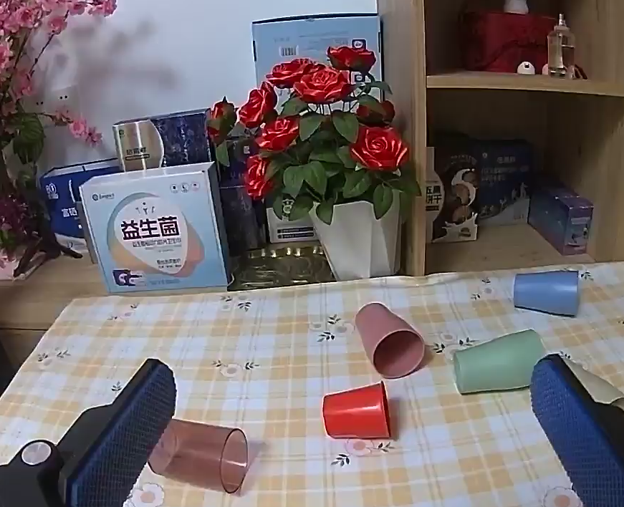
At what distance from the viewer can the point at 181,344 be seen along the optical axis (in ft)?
2.167

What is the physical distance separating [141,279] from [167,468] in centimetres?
53.8

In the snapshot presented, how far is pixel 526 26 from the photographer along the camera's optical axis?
733 mm

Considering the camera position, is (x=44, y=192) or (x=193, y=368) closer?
(x=193, y=368)

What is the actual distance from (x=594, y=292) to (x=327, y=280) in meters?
0.511

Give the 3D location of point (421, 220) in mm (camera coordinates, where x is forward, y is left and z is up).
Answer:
(713, -181, 55)

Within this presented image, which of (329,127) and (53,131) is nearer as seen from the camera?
(329,127)

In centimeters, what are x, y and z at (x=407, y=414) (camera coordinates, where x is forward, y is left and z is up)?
(49.3, -11.0, -19.3)

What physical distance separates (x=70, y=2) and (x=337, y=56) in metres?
0.615

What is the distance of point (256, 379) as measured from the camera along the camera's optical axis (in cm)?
57.6

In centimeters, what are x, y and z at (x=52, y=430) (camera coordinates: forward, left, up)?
(48.3, 35.1, -23.8)

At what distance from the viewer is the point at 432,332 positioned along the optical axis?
63.6cm

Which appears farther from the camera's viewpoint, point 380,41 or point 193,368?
point 380,41

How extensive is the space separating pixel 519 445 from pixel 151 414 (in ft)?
1.484

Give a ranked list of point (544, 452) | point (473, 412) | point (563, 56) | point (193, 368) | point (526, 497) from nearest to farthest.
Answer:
point (526, 497) < point (544, 452) < point (473, 412) < point (193, 368) < point (563, 56)

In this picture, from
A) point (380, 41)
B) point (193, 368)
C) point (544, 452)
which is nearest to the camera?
point (544, 452)

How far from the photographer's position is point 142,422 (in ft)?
0.318

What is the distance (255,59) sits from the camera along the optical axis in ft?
2.870

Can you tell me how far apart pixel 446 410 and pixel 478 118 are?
744 mm

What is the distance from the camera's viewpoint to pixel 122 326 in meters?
0.708

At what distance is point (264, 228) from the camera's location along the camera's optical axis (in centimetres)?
101.3

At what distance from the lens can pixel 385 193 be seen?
638mm

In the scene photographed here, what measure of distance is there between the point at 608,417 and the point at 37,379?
728mm
